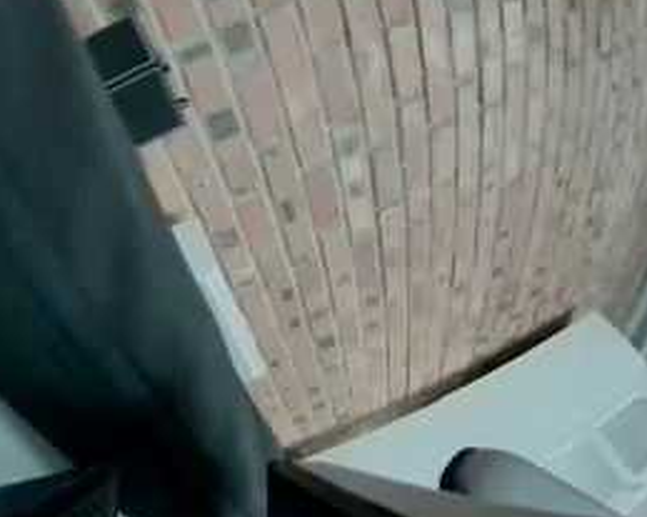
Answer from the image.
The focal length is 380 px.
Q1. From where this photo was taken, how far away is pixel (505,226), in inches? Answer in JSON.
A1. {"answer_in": 35.2}

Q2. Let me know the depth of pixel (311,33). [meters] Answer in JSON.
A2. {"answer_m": 0.488}

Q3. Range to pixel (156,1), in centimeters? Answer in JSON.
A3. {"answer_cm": 38.0}

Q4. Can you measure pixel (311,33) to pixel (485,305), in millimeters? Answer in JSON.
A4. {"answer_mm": 838}

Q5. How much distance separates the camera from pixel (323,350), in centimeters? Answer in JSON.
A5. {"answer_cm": 87.8}

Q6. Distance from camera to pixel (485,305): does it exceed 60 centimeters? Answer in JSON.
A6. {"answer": true}

